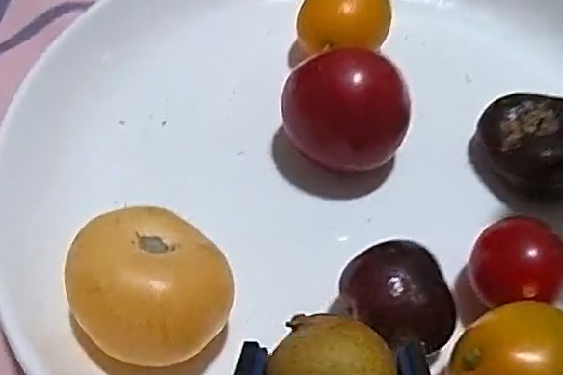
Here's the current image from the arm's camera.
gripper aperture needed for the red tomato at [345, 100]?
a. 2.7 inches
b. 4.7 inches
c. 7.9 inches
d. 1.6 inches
d.
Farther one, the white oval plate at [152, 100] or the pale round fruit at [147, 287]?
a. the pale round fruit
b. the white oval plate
b.
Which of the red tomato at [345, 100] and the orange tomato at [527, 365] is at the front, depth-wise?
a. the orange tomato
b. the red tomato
a.
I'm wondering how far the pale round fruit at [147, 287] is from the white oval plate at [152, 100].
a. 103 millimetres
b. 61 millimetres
a.
